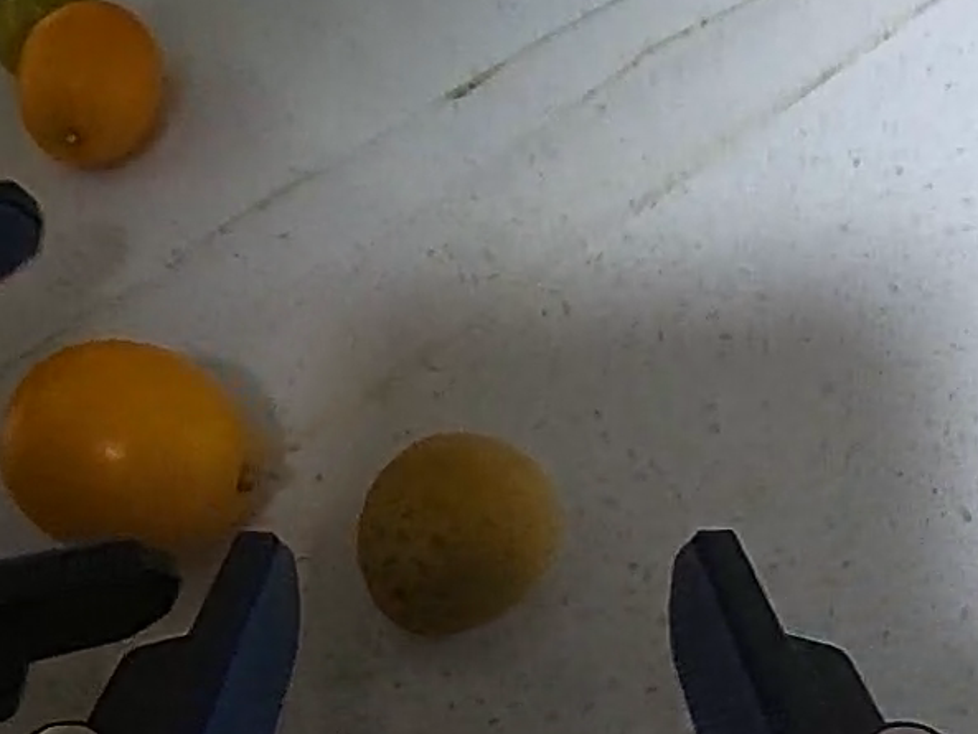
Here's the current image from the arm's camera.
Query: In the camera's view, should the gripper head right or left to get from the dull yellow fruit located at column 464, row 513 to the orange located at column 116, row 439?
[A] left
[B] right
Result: [A] left
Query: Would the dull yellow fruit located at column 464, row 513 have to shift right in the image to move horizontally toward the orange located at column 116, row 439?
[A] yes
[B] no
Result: [B] no
